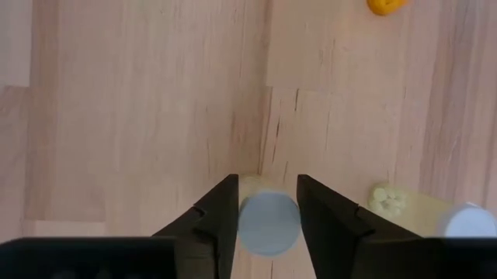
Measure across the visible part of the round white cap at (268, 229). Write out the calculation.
Physical span ≈ 2.5 cm
Opposite edges: (267, 255), (271, 191)
Span in pixels = √((271 − 267)² + (255 − 191)²) = 64 px
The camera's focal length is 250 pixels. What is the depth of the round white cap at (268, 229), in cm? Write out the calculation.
Depth = focal length × physical span ÷ span in pixels = 250 × 2.5 ÷ 64 = 9.8 cm
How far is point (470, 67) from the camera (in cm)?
16.9
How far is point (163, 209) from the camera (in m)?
0.152
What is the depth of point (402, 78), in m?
0.165
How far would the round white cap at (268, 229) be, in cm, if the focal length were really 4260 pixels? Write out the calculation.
Depth = focal length × physical span ÷ span in pixels = 4260 × 2.5 ÷ 64 = 166.4 cm
